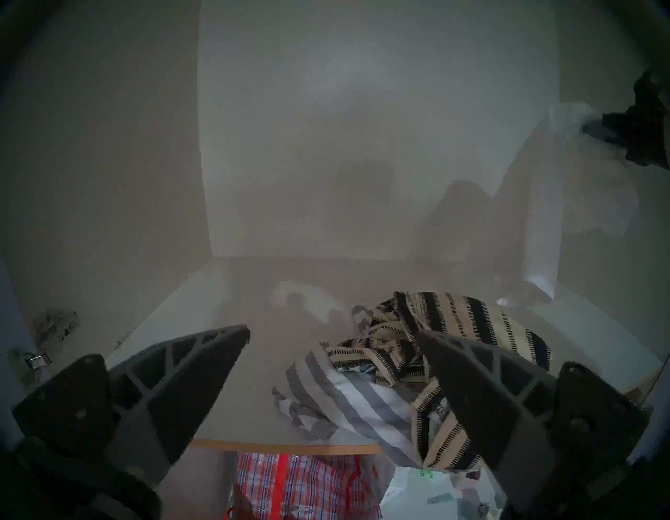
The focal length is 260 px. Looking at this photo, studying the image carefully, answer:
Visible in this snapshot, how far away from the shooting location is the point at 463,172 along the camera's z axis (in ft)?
2.10

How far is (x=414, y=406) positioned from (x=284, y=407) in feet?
0.46

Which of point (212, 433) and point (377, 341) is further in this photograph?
point (377, 341)

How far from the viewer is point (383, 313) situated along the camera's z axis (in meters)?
0.37

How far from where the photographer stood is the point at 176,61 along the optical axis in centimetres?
43.8

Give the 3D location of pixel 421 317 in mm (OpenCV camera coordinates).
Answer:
(111, 73, 310)

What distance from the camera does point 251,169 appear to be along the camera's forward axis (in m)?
0.62

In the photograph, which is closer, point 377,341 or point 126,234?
point 377,341

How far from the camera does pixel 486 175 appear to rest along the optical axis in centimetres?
64.4

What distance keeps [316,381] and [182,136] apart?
0.56 metres

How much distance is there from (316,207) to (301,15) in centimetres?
45.9

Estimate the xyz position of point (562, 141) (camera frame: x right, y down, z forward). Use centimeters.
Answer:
(63.4, -32.1, 57.7)

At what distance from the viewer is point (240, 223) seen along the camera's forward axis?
0.67 m

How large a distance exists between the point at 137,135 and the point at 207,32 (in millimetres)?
361

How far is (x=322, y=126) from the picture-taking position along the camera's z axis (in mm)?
594

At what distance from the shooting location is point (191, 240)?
0.58m

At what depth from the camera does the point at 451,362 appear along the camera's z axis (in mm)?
84

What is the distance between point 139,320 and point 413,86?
76.1 cm

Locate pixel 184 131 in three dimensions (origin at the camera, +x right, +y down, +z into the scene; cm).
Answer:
(-32.8, -28.1, 51.9)

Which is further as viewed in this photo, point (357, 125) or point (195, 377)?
point (357, 125)

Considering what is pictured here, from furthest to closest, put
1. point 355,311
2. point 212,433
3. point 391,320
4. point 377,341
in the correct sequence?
point 355,311, point 391,320, point 377,341, point 212,433

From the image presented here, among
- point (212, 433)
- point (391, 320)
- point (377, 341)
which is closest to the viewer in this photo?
point (212, 433)

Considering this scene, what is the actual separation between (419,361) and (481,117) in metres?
0.64
